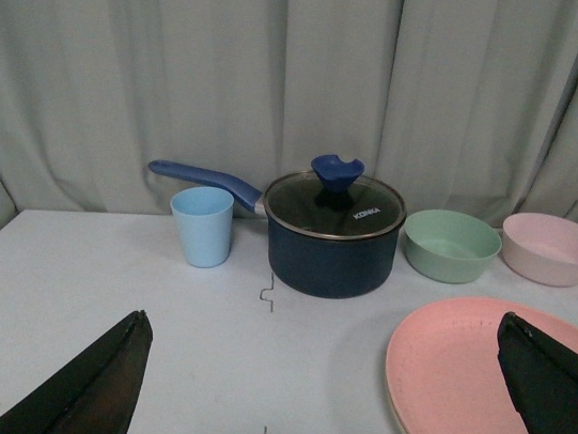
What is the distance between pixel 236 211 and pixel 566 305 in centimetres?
44.8

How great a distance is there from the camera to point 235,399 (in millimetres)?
376

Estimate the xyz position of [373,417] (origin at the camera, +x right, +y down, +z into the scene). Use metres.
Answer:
(0.072, 0.172, 0.363)

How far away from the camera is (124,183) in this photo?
2.008 ft

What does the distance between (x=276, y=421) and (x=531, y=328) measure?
0.312m

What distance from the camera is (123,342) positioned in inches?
3.32

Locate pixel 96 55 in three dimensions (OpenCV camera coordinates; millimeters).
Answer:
(-230, -193, 503)

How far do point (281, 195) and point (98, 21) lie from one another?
28.9 centimetres

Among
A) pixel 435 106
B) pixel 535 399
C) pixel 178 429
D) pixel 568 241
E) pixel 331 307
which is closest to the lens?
pixel 535 399

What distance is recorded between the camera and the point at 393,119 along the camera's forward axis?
0.537 m

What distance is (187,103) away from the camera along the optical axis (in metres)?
0.533

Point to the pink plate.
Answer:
(469,391)

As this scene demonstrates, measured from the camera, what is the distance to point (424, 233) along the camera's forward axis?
61.3cm

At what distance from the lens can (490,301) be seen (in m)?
0.451

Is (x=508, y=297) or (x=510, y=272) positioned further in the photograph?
(x=510, y=272)

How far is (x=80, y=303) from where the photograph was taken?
484 mm

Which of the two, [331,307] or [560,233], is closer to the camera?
[331,307]

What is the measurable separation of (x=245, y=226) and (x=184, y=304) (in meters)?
0.183
